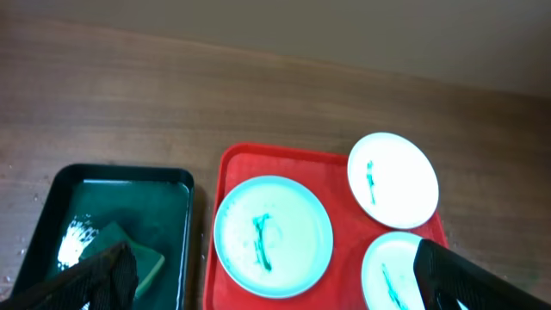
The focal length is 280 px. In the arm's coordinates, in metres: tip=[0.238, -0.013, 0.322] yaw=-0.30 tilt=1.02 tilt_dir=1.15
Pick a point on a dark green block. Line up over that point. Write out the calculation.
Dark green block: at (149, 257)
Going straight down, the gripper lands at: (222, 307)
Gap right in the image ≈ -0.103 m
Gap up in the image ≈ 0.054 m
Image right, in the arm's axes = (cos(yaw), sin(yaw)) = (cos(-0.30), sin(-0.30)) = (0.955, -0.296)
Image up, in the arm's axes = (-sin(yaw), cos(yaw)) = (0.296, 0.955)
Move = gap right * image right + gap up * image up = -0.103 * (0.955, -0.296) + 0.054 * (0.296, 0.955) = (-0.082, 0.082) m
Target = tip + move = (0.238, -0.013) + (-0.082, 0.082) = (0.156, 0.069) m
Distance to move = sqrt((-0.082)^2 + 0.082^2) = 0.116 m
Lined up already (within 0.02 m)? 0.116 >= 0.02, so no
